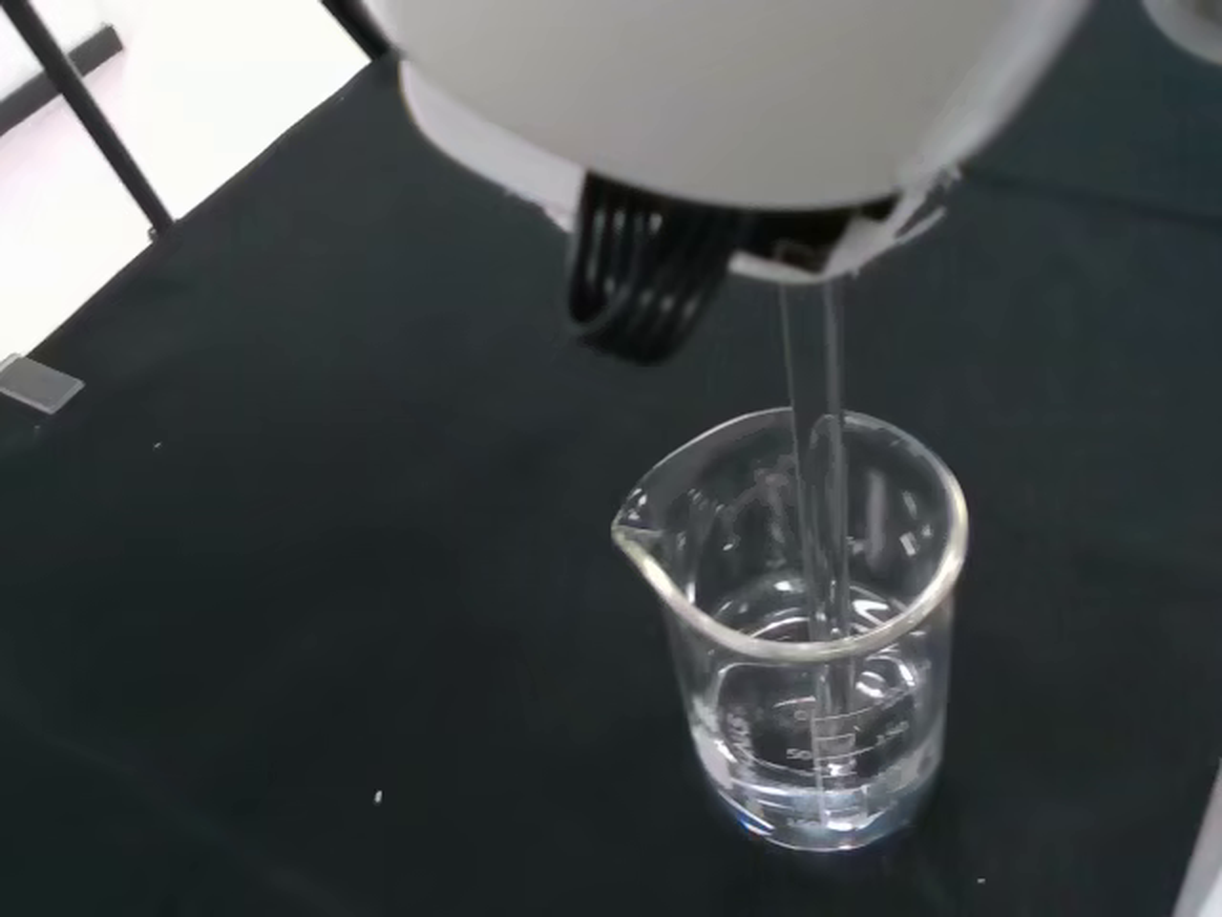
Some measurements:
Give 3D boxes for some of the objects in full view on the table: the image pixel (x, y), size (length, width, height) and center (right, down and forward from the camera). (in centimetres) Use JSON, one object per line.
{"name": "clear glass beaker", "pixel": [827, 744], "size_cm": [6.6, 6.5, 9.8], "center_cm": [4.6, 4.5, 27.7]}

